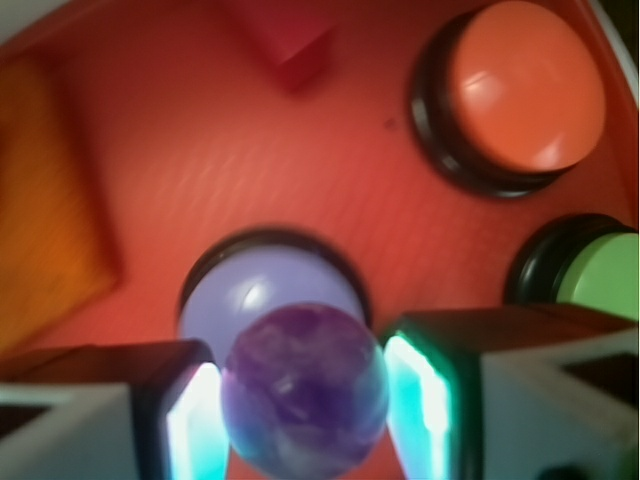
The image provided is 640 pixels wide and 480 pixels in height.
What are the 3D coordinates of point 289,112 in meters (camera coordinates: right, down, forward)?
(-0.007, -0.060, 0.149)

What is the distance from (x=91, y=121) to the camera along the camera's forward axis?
0.145m

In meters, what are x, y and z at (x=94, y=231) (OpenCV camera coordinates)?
(-0.096, -0.006, 0.146)

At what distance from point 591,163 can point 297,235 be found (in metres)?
0.156

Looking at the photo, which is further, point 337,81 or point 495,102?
point 337,81

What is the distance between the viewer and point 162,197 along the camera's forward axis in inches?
5.86

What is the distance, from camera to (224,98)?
147 millimetres

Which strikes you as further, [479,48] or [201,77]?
[201,77]

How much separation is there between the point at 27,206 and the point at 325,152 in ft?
0.444

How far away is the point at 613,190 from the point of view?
0.519ft

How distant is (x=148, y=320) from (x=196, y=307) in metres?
0.045

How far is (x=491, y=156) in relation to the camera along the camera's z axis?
12.4cm

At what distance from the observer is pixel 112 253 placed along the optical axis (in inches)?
5.86

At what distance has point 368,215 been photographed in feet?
0.503

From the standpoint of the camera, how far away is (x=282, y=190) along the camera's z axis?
0.151 meters

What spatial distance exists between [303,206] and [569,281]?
11.7 cm

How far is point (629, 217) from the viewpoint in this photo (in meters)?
0.159

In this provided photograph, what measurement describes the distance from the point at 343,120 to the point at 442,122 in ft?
0.143

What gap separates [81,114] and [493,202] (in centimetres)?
19.9

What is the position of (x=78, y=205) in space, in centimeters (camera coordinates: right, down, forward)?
(-10.2, -1.8, 14.4)
